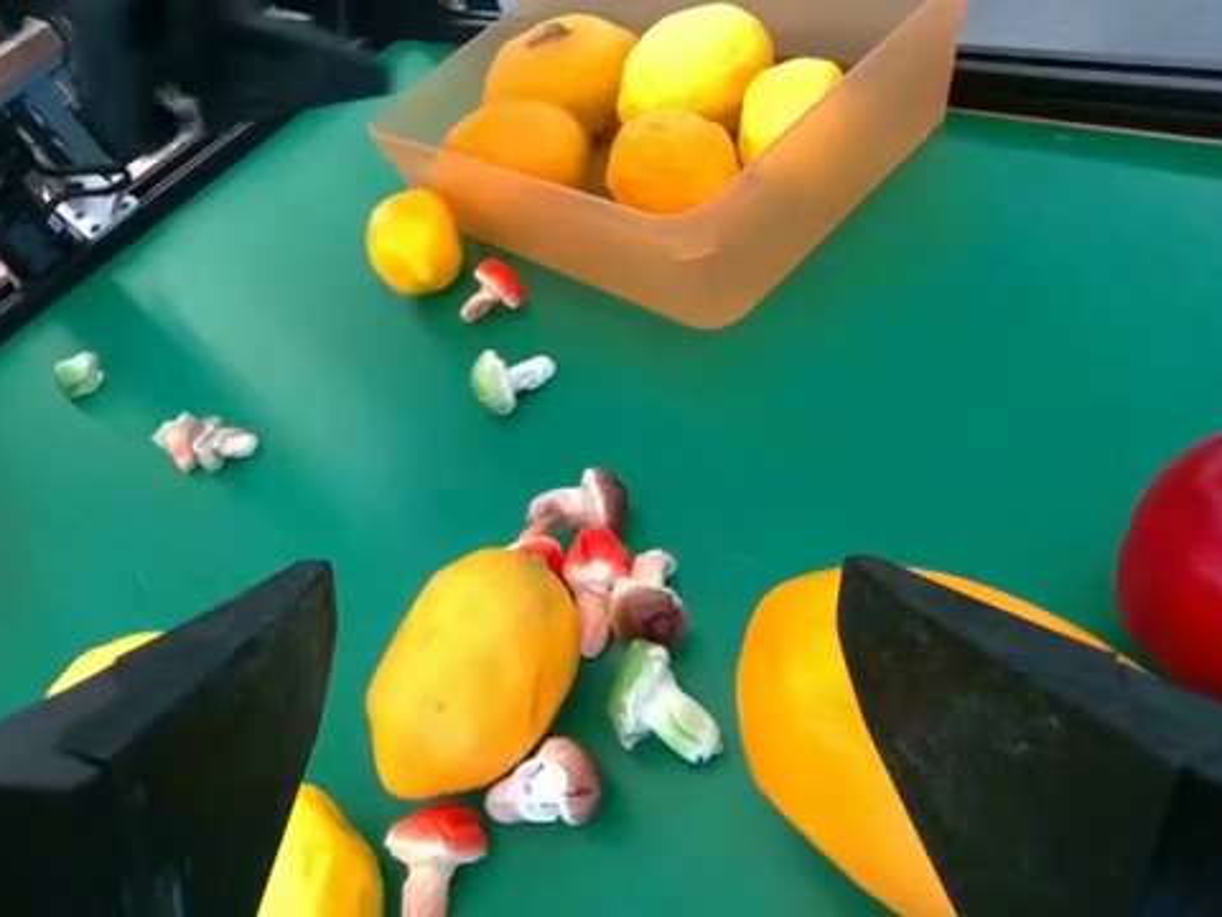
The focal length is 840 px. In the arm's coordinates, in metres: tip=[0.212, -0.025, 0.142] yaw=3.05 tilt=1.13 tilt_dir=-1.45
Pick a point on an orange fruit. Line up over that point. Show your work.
Orange fruit: at (523, 136)
Where the gripper would land: (802, 886)
Offset right in the picture: about -0.054 m
Offset up in the picture: about 0.335 m
Picture right, in the arm's axes = (cos(yaw), sin(yaw)) = (cos(3.05), sin(3.05)) = (-0.996, 0.091)
Picture up, in the arm's axes = (-sin(yaw), cos(yaw)) = (-0.091, -0.996)
Move = offset right * picture right + offset up * picture up = -0.054 * (-0.996, 0.091) + 0.335 * (-0.091, -0.996) = (0.023, -0.339) m
Goal = tip + move = (0.212, -0.025) + (0.023, -0.339) = (0.235, -0.364) m
Length of the move = sqrt(0.023^2 + (-0.339)^2) = 0.340 m
Lined up before the move (within 0.02 m)? 0.340 >= 0.02, so no
